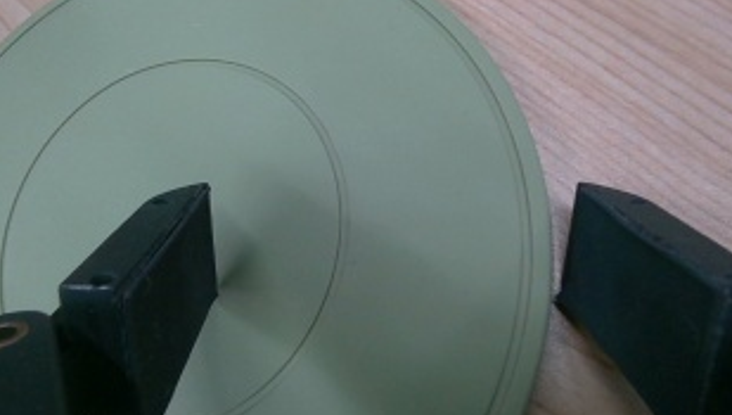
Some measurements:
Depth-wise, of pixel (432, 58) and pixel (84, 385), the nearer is pixel (84, 385).
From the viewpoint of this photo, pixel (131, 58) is 126 millimetres away.
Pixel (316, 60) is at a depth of 117 millimetres.
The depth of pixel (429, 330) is 99 millimetres.
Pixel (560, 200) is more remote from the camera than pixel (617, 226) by 34 millimetres.
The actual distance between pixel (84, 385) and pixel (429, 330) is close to 59 millimetres.
